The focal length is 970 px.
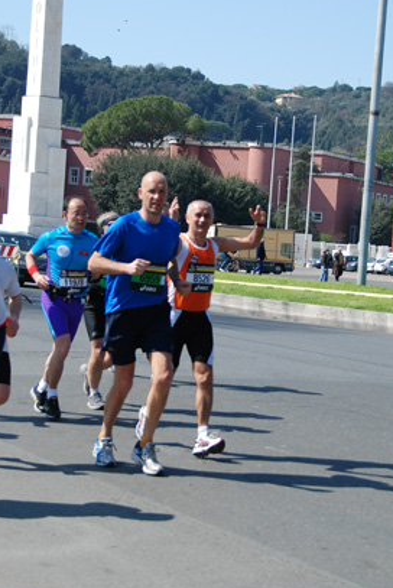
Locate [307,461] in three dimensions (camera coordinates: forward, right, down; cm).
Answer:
(725, 82, 124)

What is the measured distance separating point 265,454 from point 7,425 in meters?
2.21

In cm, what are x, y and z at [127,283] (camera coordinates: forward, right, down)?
(661, -47, -7)

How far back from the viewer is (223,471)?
681 centimetres

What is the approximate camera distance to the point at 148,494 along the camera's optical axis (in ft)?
19.9

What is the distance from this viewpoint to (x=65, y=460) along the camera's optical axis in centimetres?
693

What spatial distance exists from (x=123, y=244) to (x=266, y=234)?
2102 inches

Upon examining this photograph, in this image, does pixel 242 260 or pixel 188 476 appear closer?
pixel 188 476

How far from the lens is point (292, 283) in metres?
33.9

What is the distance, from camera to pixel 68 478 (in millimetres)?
6389

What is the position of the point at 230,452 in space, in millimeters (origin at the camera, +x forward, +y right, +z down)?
(7422, 258, 1205)

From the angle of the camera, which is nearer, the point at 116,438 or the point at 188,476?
the point at 188,476

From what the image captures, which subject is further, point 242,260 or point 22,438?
point 242,260

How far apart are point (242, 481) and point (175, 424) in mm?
2026

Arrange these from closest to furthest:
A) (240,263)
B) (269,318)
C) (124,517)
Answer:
1. (124,517)
2. (269,318)
3. (240,263)

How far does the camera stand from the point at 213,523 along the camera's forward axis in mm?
5480

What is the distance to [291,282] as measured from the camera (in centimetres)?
3468

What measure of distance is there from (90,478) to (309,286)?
957 inches

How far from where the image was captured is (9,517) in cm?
544

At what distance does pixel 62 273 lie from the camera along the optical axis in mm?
8491

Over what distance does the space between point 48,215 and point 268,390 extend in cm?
3496

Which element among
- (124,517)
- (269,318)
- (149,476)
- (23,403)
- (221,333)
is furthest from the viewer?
(269,318)

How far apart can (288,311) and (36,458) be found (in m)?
15.4
